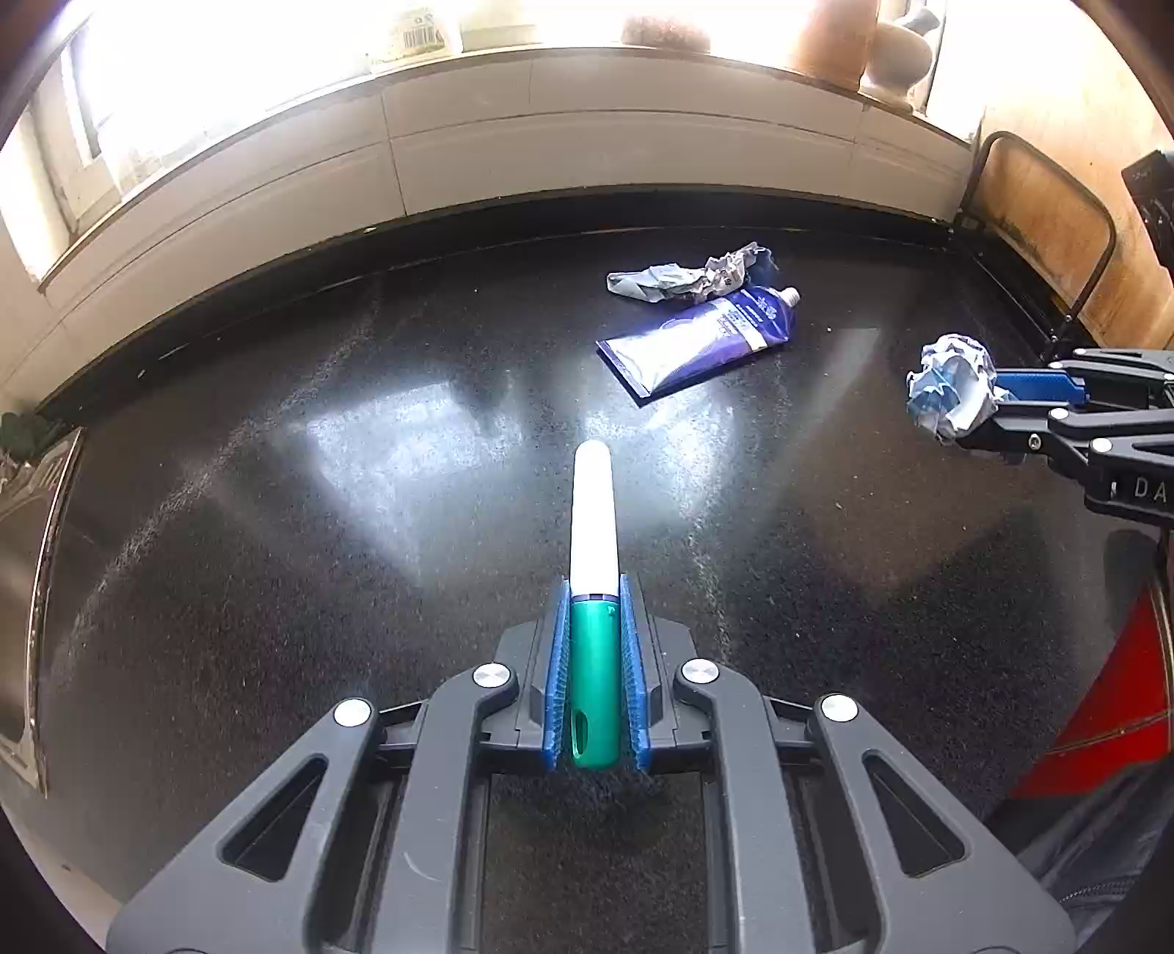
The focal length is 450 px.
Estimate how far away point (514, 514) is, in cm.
21.3
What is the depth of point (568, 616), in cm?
10.5
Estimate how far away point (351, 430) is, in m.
0.240
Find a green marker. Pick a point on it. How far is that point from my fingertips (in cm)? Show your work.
Where the fingertips would meet: pixel (588, 593), depth ≈ 13.1 cm
Green marker: pixel (596, 726), depth ≈ 9.7 cm
Ahead = object depth - fingertip depth = 9.7 - 13.1 = -3.4 cm
Right of the fingertips ≈ 0.2 cm
Down from the fingertips ≈ 2.6 cm
Distance = sqrt(ahead^2 + right^2 + down^2) = sqrt((-3.4)^2 + 0.2^2 + 2.6^2) = 4.3 cm
